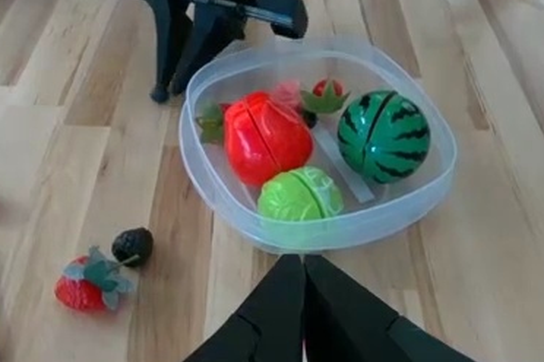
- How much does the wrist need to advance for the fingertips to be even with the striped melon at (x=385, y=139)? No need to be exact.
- 20 cm
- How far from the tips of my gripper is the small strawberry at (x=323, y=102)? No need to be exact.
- 26 cm
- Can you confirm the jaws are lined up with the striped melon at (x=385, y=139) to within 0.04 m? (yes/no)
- no
